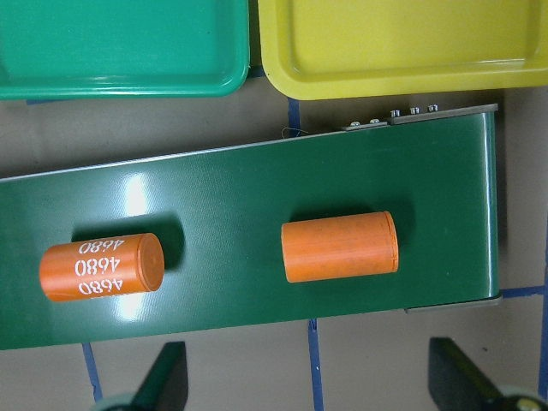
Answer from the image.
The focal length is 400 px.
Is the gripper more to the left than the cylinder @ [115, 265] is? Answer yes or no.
No.
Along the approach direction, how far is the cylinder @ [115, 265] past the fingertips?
About 13.7 centimeters.
